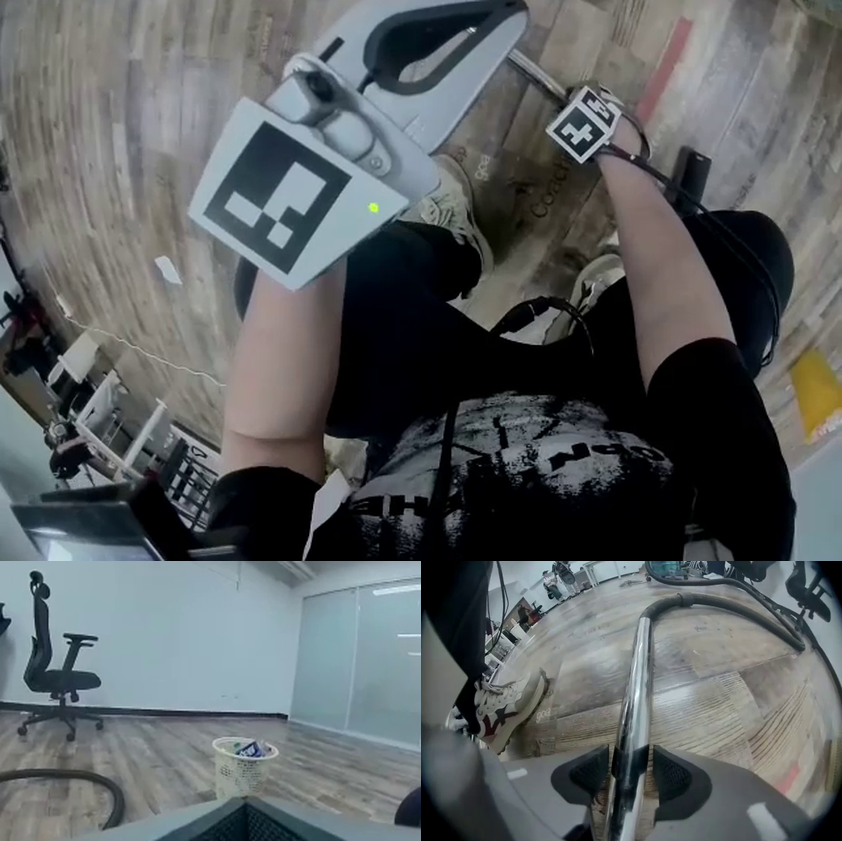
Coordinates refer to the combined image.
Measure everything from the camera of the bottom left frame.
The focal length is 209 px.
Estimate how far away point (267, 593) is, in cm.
350.4
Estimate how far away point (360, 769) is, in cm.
152.6
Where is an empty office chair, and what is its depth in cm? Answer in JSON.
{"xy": [74, 681], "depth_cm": 134.4}
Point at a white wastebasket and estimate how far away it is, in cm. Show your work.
Location: (242, 761)
Endpoints: (215, 769), (269, 766)
Span in the image = sqrt((269 - 215)**2 + (769 - 766)**2) = 54 px
Actual span ~ 20.3 cm
Distance from the camera = focal length * actual span / span in the image = 209 * 20.3 / 54 = 78.6 cm
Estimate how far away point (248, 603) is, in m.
3.270
